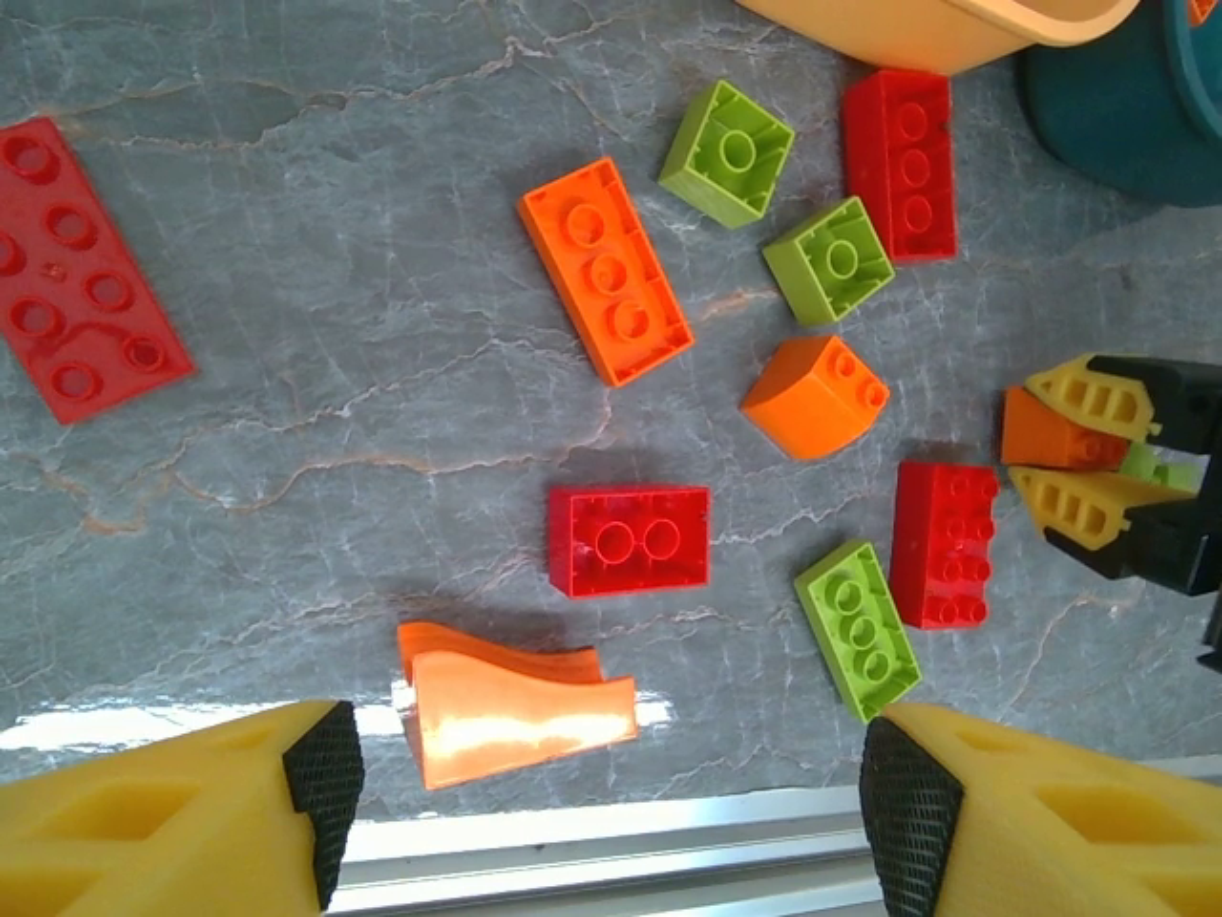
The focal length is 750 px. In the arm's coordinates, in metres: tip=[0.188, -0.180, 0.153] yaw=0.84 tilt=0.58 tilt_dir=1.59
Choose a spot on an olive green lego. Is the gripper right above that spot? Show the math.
Olive green lego: at (842, 591)
Spot straight below the gripper: (407, 550)
Gap right in the image ~ 0.158 m
Gap up in the image ~ -0.028 m
Image right, in the arm's axes = (cos(yaw), sin(yaw)) = (cos(0.84), sin(0.84)) = (0.667, 0.745)
Image up, in the arm's axes = (-sin(yaw), cos(yaw)) = (-0.745, 0.667)
Move = gap right * image right + gap up * image up = 0.158 * (0.667, 0.745) + (-0.028) * (-0.745, 0.667) = (0.126, 0.099) m
Goal = tip + move = (0.188, -0.180) + (0.126, 0.099) = (0.314, -0.081) m
Length of the move = sqrt(0.126**2 + 0.099**2) = 0.160 m
Lined up (within 0.02 m)? 0.160 >= 0.02, so no
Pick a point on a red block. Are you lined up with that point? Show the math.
Red block: at (634, 535)
Spot straight below the gripper: (407, 550)
Gap right in the image ~ 0.066 m
Gap up in the image ~ 0.003 m
Image right, in the arm's axes = (cos(yaw), sin(yaw)) = (cos(0.84), sin(0.84)) = (0.667, 0.745)
Image up, in the arm's axes = (-sin(yaw), cos(yaw)) = (-0.745, 0.667)
Move = gap right * image right + gap up * image up = 0.066 * (0.667, 0.745) + 0.003 * (-0.745, 0.667) = (0.042, 0.051) m
Goal = tip + move = (0.188, -0.180) + (0.042, 0.051) = (0.230, -0.129) m
Length of the move = sqrt(0.042**2 + 0.051**2) = 0.066 m
Lined up (within 0.02 m)? 0.066 >= 0.02, so no
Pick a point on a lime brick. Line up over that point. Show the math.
Lime brick: at (829, 262)
Spot straight below the gripper: (407, 550)
Gap right in the image ~ 0.147 m
Gap up in the image ~ 0.091 m
Image right, in the arm's axes = (cos(yaw), sin(yaw)) = (cos(0.84), sin(0.84)) = (0.667, 0.745)
Image up, in the arm's axes = (-sin(yaw), cos(yaw)) = (-0.745, 0.667)
Move = gap right * image right + gap up * image up = 0.147 * (0.667, 0.745) + 0.091 * (-0.745, 0.667) = (0.030, 0.170) m
Goal = tip + move = (0.188, -0.180) + (0.030, 0.170) = (0.218, -0.010) m
Length of the move = sqrt(0.030**2 + 0.170**2) = 0.173 m
Lined up to begin with (within 0.02 m)? 0.173 >= 0.02, so no
